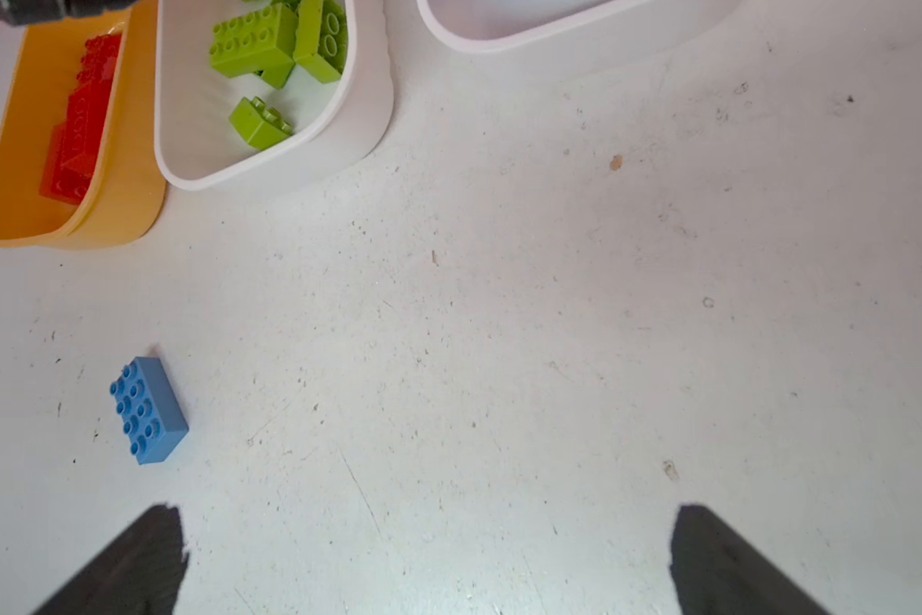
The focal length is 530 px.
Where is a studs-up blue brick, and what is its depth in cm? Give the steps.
Pixel: (154, 426)
Edges: (128, 364), (166, 457)
Apparent size = √((166 - 128)² + (457 - 364)²) = 100 px
Actual size ≈ 6.7 cm
Distance = focal length × actual size / apparent size = 530 × 6.7 / 100 = 35.5 cm
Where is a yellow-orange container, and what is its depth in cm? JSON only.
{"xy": [118, 207], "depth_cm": 39.8}
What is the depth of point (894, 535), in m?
0.192
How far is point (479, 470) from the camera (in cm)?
26.6
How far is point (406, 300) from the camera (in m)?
0.310
